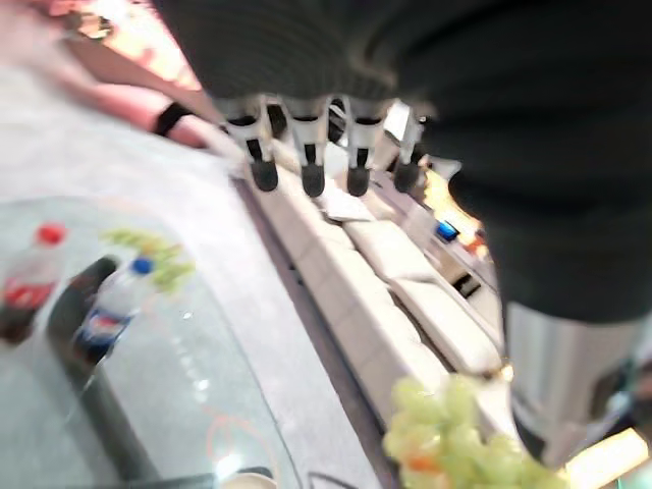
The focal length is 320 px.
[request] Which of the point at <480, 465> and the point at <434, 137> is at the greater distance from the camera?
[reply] point at <480, 465>
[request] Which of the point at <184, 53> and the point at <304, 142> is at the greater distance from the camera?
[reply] point at <304, 142>
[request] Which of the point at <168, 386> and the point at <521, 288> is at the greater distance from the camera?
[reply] point at <168, 386>
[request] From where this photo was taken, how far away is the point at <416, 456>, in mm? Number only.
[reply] 186
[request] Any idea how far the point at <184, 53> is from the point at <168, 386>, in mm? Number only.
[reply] 680
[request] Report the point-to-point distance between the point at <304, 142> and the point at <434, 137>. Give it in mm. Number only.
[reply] 91
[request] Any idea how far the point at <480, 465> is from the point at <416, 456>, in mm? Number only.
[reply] 35
